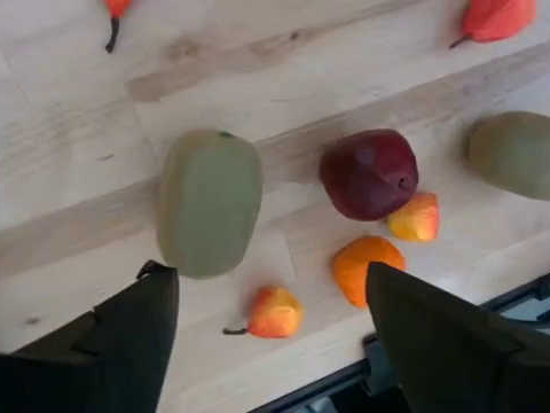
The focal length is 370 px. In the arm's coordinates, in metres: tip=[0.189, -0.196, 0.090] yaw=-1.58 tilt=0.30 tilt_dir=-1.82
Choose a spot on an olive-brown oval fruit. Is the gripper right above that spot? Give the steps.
Olive-brown oval fruit: pixel (533, 153)
Going straight down, the gripper lands at: (218, 197)
Error right in the picture ≈ 0.184 m
Error up in the picture ≈ 0.005 m
Picture right, in the arm's axes = (cos(yaw), sin(yaw)) = (cos(-1.58), sin(-1.58)) = (-0.009, -1.000)
Picture up, in the arm's axes = (-sin(yaw), cos(yaw)) = (1.000, -0.009)
Move = error right * picture right + error up * picture up = 0.184 * (-0.009, -1.000) + 0.005 * (1.000, -0.009) = (0.003, -0.184) m
Goal = tip + move = (0.189, -0.196) + (0.003, -0.184) = (0.192, -0.380) m
Distance to move = sqrt(0.003^2 + (-0.184)^2) = 0.184 m
Lined up (within 0.02 m)? 0.184 >= 0.02, so no
